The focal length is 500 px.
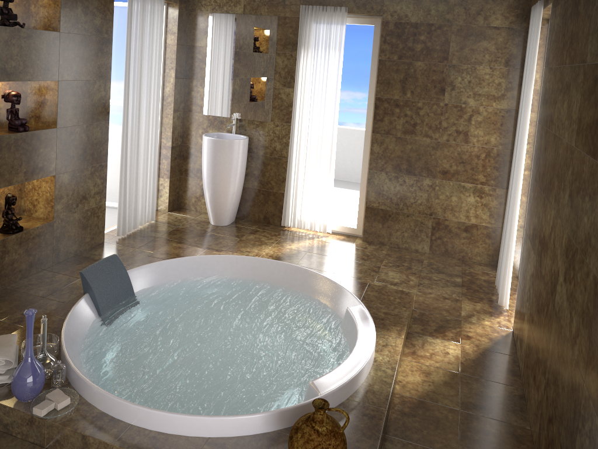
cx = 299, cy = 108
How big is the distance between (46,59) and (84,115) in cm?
60

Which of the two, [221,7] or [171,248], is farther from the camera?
[221,7]

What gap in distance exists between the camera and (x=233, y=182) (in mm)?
4971

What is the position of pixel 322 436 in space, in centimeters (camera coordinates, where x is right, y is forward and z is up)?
(9, 190, -123)

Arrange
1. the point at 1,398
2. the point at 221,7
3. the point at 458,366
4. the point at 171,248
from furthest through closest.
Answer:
the point at 221,7, the point at 171,248, the point at 458,366, the point at 1,398

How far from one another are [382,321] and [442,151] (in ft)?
6.34

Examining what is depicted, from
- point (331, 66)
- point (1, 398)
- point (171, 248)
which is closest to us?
point (1, 398)

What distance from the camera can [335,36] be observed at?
4.87 m

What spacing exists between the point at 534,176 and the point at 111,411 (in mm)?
2657

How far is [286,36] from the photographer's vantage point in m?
5.06

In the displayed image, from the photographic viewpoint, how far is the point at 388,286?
156 inches

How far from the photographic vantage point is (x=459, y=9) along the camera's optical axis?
14.9 ft

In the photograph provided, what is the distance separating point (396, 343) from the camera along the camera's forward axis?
293cm

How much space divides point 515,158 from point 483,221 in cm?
96

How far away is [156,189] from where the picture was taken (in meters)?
5.39

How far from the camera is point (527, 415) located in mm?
2574

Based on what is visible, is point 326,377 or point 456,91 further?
point 456,91

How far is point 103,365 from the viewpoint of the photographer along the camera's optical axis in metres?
2.59

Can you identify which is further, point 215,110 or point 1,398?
point 215,110

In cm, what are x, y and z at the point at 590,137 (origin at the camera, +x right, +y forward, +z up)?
(112, 193, -11)

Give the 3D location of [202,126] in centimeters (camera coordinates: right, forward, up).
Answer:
(-103, 542, -20)

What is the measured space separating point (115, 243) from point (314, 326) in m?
2.14

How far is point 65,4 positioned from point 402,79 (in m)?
2.92
